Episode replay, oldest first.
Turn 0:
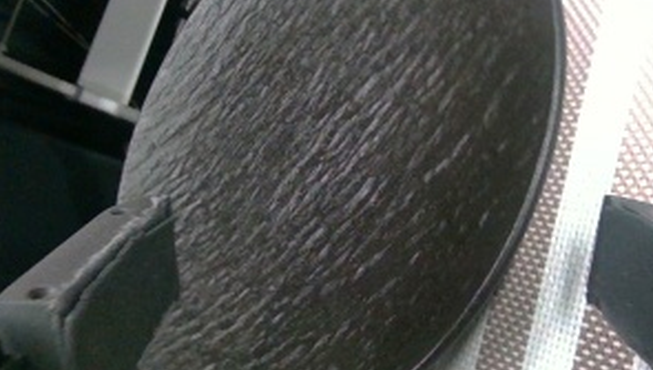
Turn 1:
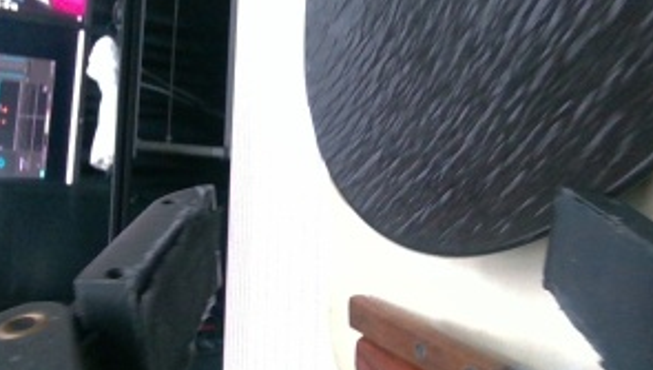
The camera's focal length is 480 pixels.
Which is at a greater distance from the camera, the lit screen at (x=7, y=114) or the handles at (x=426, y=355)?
the lit screen
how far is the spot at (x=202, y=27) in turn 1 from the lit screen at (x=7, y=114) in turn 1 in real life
0.753 m
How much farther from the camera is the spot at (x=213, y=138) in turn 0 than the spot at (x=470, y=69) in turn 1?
0.072 m
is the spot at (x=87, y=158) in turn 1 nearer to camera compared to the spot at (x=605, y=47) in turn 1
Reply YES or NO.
NO
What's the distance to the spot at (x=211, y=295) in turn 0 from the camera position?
0.185 m
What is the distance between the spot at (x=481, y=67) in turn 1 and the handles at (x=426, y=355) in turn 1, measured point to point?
0.095 m
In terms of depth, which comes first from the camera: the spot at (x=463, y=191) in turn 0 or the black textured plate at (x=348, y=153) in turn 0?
the spot at (x=463, y=191) in turn 0
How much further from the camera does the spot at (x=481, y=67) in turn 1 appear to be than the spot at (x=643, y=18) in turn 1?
0.045 m
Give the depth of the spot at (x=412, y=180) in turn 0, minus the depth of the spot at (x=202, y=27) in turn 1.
-1.738 m
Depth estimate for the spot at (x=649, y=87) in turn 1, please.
0.096 m
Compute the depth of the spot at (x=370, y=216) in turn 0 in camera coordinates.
0.148 m
